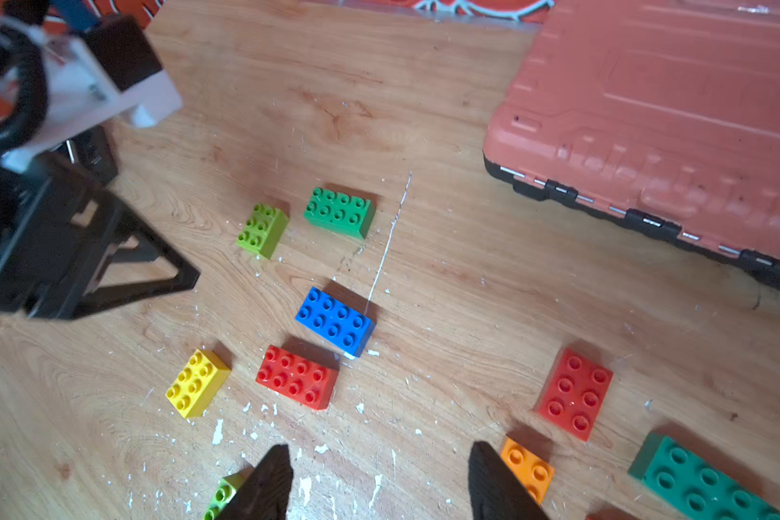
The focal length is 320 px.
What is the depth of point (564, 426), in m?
0.21
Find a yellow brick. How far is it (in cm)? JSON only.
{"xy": [202, 377], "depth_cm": 29.1}
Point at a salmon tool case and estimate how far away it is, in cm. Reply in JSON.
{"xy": [671, 115], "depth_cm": 21.9}
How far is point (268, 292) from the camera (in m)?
0.32
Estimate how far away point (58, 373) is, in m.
0.36
